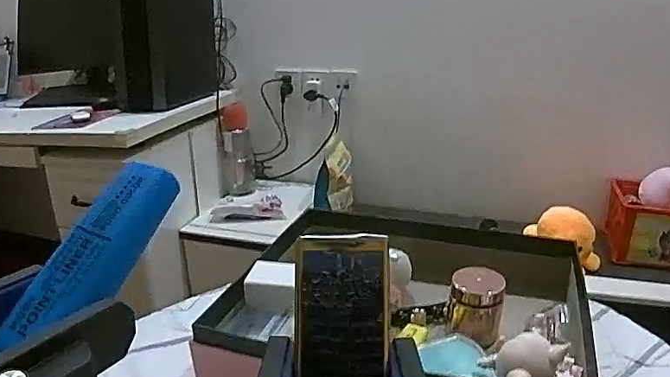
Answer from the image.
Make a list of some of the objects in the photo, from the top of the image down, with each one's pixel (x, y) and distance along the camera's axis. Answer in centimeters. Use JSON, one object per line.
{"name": "plush toy", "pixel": [562, 222], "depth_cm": 113.5}
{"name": "white box", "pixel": [269, 286], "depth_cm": 41.0}
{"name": "rose gold jar", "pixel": [477, 293], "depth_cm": 39.9}

